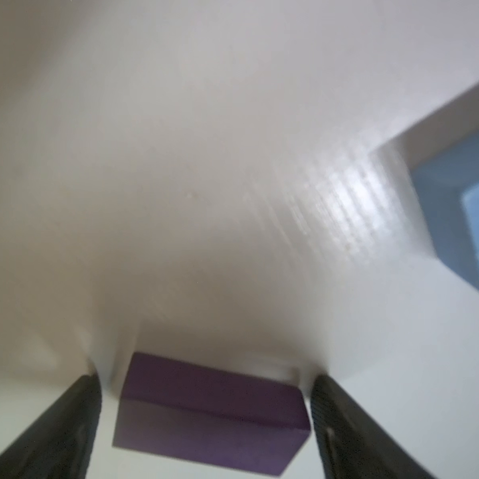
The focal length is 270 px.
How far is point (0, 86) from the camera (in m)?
0.055
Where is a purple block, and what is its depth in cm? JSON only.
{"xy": [195, 413], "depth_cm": 7.8}
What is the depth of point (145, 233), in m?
0.069
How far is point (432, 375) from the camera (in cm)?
9.0
